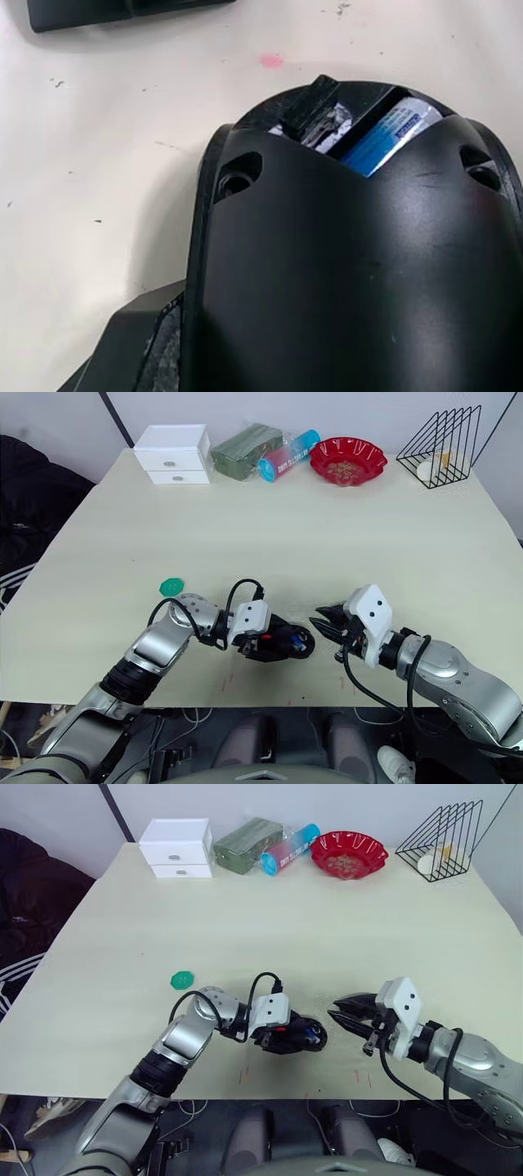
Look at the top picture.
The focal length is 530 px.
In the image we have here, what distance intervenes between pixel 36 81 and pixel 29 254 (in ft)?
0.158

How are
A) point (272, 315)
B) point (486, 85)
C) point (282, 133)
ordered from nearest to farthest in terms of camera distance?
point (272, 315)
point (282, 133)
point (486, 85)

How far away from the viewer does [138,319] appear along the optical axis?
0.242 ft

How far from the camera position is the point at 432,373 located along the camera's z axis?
0.070 m

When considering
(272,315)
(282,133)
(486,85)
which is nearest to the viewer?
(272,315)

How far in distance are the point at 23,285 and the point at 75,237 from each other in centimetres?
1.4

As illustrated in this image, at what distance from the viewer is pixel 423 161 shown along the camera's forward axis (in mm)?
92

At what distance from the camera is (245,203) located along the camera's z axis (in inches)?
3.55

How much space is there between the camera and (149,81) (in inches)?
5.32

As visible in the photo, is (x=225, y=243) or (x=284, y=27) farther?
(x=284, y=27)

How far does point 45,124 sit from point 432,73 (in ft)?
0.312

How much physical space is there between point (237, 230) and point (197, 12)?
83 mm

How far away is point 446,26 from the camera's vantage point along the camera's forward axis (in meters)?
0.143

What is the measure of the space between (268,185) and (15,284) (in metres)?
0.056

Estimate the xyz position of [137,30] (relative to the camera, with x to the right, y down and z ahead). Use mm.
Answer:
(-32, -43, 145)

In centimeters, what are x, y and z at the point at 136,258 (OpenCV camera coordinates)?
(-2.5, 1.3, 10.9)

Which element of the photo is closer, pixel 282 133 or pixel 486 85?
pixel 282 133

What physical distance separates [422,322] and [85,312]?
0.211ft

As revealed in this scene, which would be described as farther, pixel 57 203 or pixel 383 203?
pixel 57 203

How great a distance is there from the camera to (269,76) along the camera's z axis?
0.444 ft

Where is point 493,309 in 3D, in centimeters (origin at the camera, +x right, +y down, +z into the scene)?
(3.5, 1.7, 7.6)

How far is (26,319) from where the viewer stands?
104 mm

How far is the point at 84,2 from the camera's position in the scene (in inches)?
5.77
